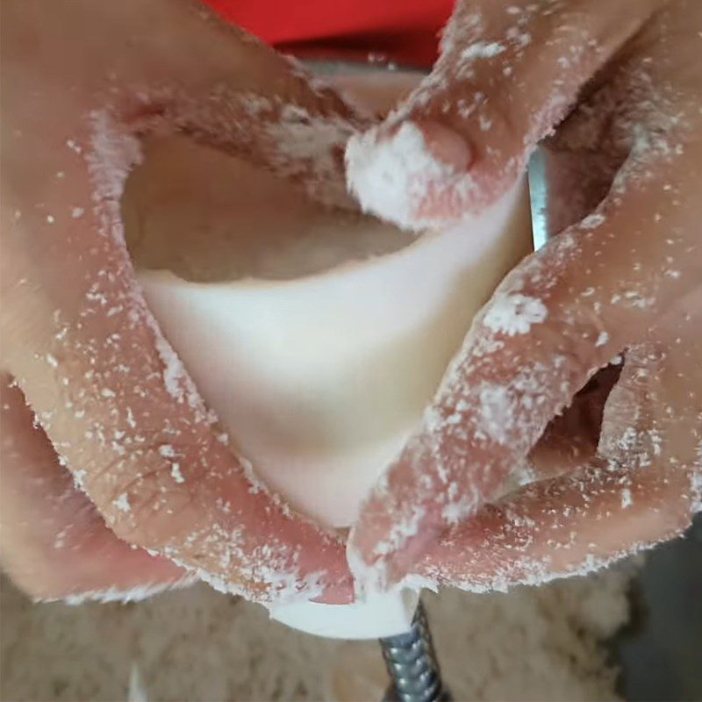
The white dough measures 6.8 centimeters across.
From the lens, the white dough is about 30.5 centimeters away.
